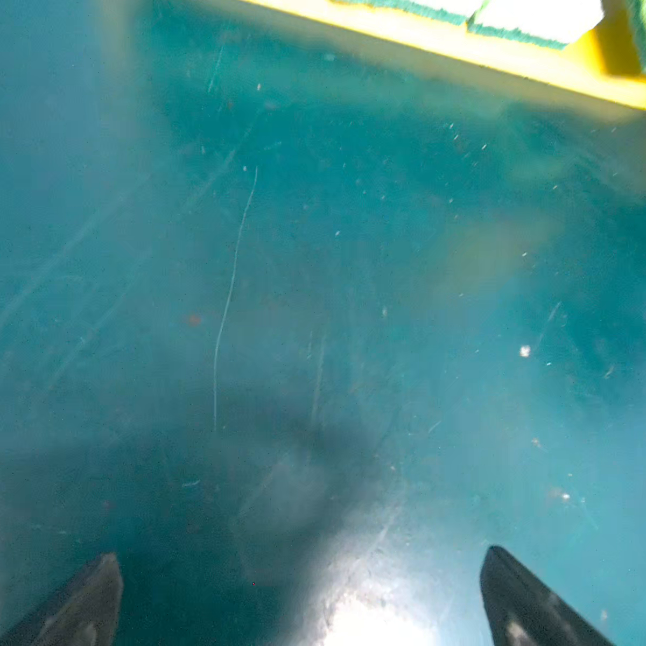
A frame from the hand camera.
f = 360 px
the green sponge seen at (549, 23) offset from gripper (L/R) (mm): 115 to the right
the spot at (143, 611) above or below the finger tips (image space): below
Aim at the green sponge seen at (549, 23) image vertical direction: up
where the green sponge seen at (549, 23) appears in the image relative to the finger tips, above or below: above
